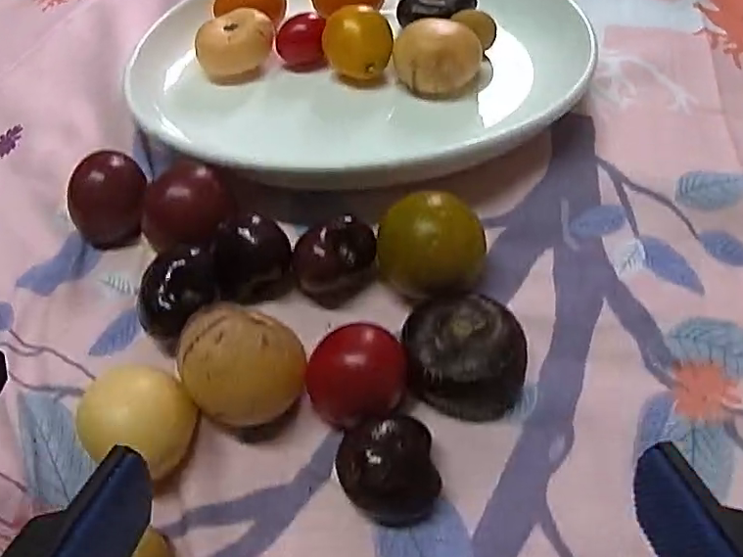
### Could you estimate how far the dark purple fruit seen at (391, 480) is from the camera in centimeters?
Roughly 16.1 cm.

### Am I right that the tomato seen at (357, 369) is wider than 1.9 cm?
Yep.

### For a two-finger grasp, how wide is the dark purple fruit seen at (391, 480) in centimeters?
Roughly 2.6 cm.

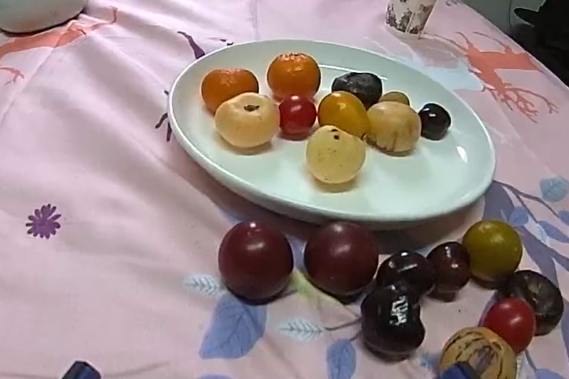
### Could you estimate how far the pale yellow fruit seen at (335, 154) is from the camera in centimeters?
Roughly 28.8 cm.

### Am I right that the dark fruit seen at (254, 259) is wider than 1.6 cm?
Yep.

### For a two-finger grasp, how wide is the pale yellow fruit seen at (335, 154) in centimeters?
Roughly 3.9 cm.

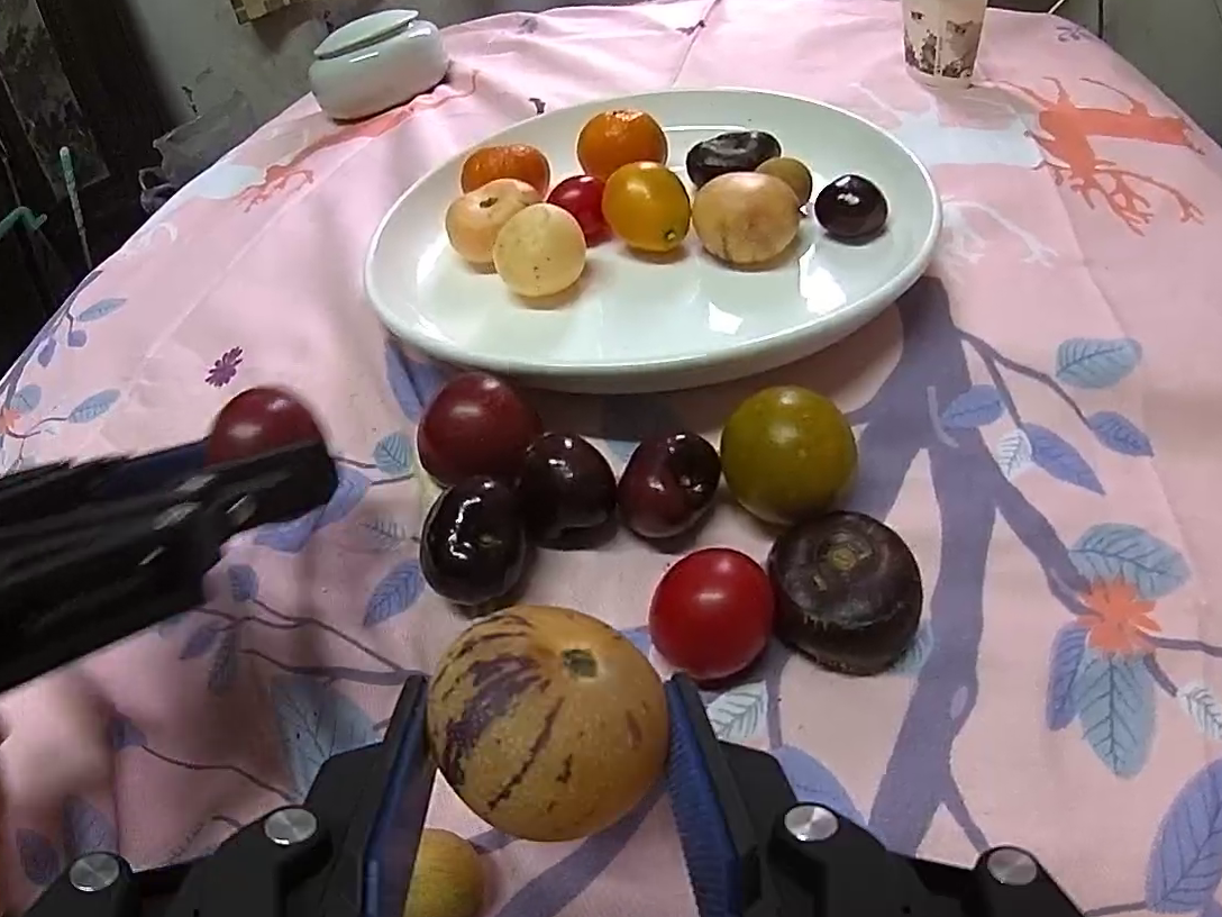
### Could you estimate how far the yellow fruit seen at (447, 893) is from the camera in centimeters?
Roughly 13.7 cm.

